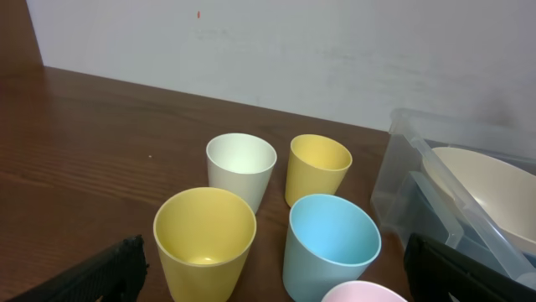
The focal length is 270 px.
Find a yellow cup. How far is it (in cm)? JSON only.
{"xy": [321, 158], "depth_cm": 35.8}
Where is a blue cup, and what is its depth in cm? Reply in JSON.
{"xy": [333, 239], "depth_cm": 27.1}
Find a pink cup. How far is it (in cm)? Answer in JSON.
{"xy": [356, 288], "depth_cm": 20.1}
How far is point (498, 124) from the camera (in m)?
0.56
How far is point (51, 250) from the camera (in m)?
0.25
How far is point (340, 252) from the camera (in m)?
0.27
